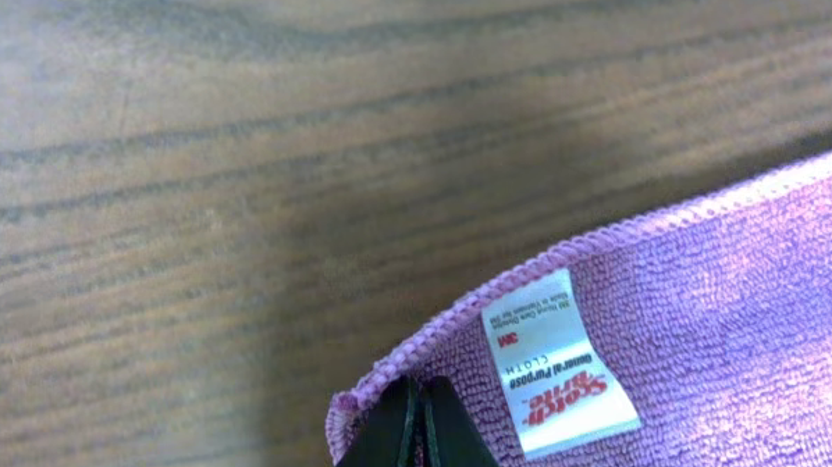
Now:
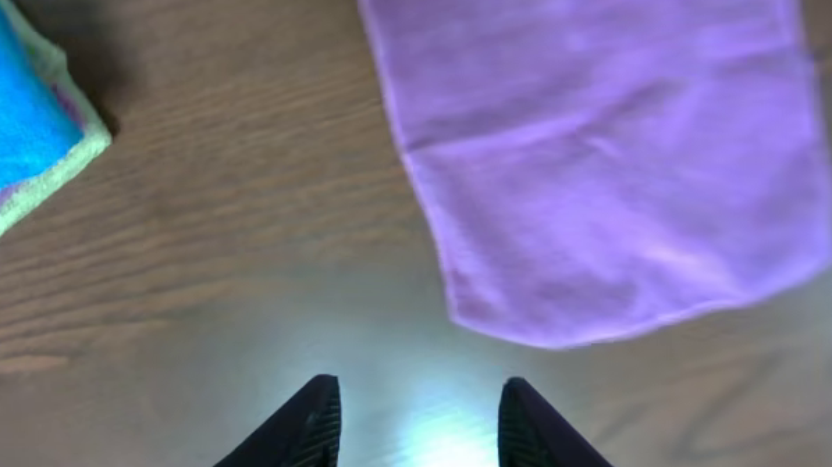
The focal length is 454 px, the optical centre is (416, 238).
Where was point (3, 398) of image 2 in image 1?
out of view
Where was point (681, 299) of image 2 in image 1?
out of view
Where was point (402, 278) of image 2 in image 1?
out of view
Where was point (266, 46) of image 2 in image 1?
[235, 375]
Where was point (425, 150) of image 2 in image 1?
out of view
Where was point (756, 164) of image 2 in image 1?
out of view
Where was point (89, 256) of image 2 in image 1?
out of view
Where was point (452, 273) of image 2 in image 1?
out of view
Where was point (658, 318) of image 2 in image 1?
out of view
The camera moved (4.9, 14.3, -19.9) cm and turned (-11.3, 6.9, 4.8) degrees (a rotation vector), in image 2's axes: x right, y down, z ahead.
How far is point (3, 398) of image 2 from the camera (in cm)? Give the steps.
In image 1: out of view, so can't triangulate
Estimated depth ~ 30.3 cm
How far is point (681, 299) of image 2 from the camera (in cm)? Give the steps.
In image 1: out of view, so can't triangulate
Estimated depth ~ 32.8 cm
